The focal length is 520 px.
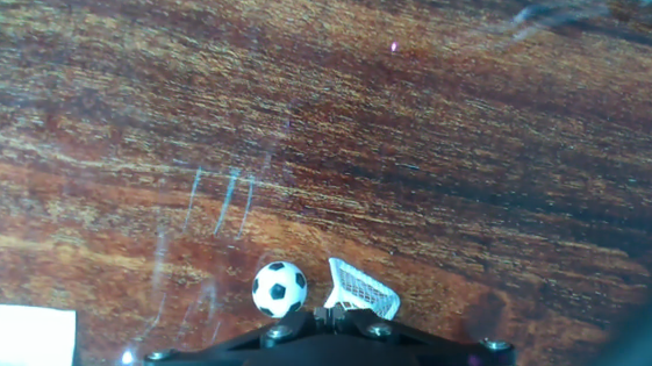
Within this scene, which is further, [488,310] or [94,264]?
[488,310]

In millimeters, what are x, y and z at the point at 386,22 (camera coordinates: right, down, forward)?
(40, -107, 347)

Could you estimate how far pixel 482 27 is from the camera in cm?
35.2

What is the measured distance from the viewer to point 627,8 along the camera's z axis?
35.7cm

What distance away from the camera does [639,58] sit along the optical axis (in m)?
0.362

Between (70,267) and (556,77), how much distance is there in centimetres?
35.4

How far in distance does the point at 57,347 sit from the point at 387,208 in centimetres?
24.2

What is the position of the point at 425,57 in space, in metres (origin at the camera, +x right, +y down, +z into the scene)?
(0.068, -0.085, 0.352)

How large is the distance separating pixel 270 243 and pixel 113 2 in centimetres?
18.5

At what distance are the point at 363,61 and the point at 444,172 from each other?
96mm

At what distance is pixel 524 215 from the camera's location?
1.223 ft

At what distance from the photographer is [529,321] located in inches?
15.13

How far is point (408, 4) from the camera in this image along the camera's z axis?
1.135 feet

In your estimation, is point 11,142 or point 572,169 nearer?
point 11,142

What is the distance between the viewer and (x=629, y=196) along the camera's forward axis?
37.6 cm

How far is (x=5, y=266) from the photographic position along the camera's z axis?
354 mm

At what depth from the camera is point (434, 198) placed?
1.203ft

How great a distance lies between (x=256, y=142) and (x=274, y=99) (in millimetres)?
31

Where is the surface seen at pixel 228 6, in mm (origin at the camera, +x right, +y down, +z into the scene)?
(-63, -114, 339)

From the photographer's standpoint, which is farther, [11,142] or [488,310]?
[488,310]

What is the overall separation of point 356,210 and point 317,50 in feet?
0.367
